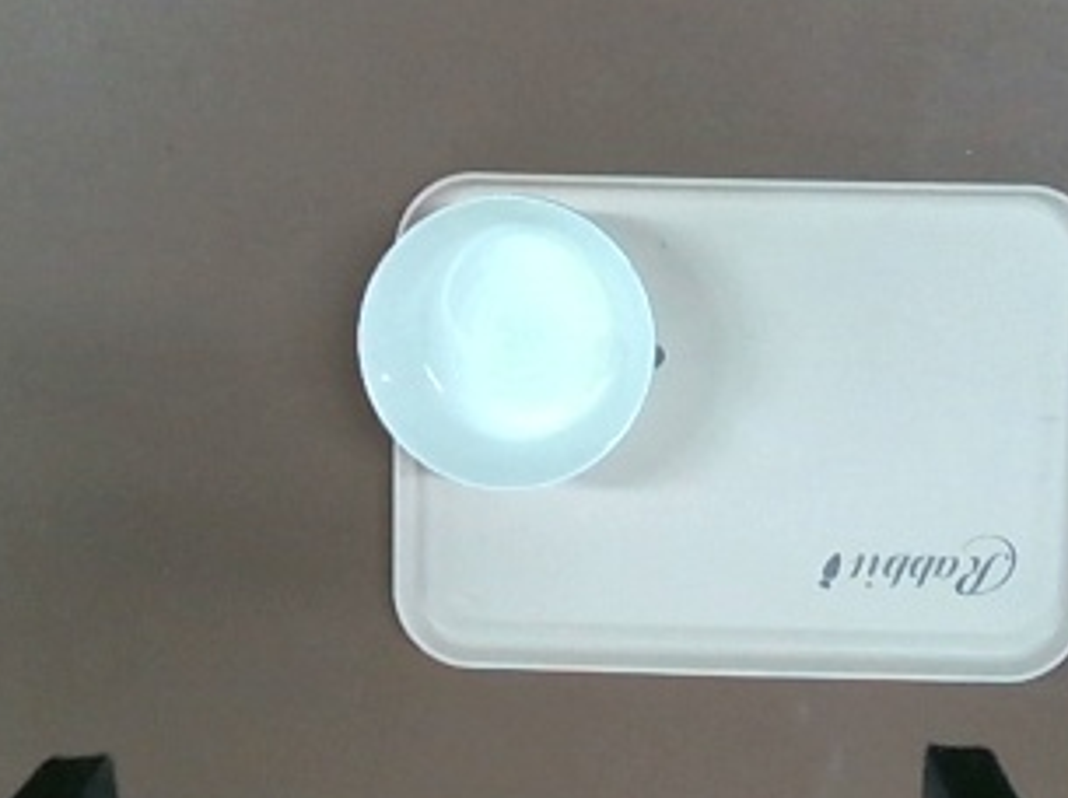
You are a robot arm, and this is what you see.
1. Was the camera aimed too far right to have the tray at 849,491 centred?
no
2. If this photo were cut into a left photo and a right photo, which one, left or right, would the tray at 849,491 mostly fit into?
right
